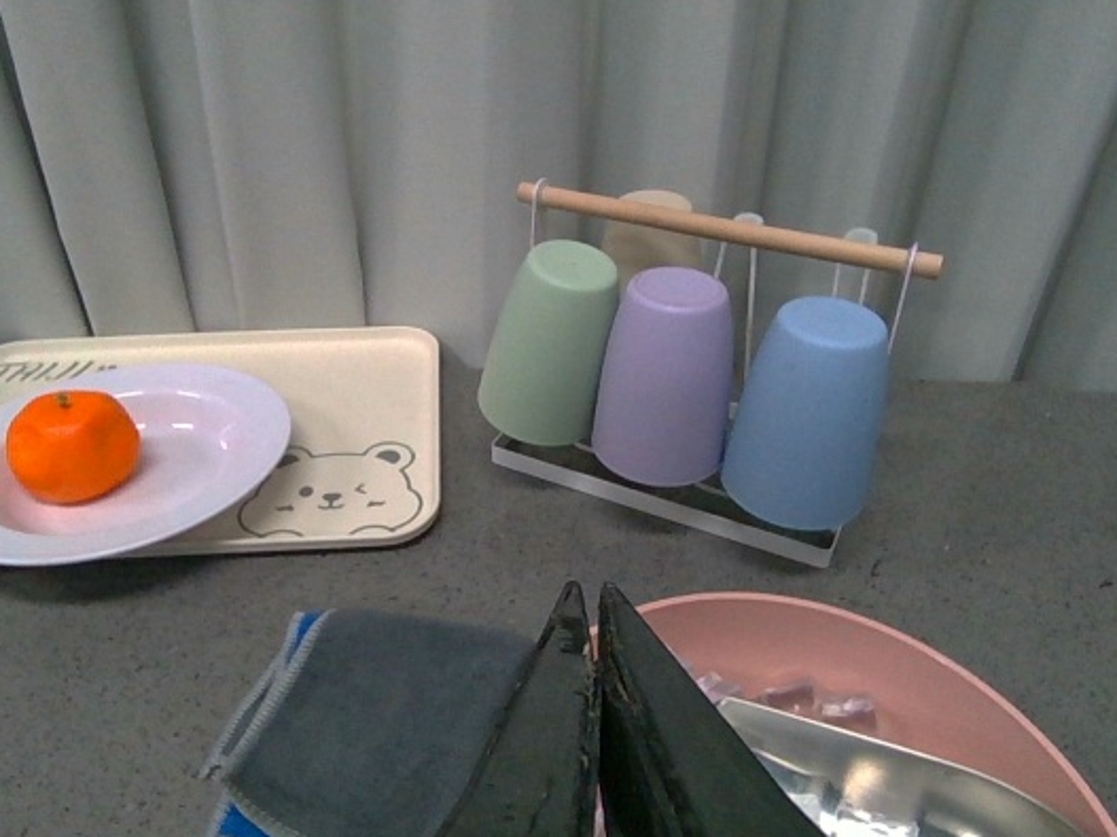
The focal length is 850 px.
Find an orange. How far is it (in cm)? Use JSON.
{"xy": [71, 446], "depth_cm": 50.5}
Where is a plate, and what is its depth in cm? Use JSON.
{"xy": [213, 424], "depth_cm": 59.5}
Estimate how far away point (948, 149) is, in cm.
64.1
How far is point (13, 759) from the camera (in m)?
0.390
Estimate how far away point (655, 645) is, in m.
0.086
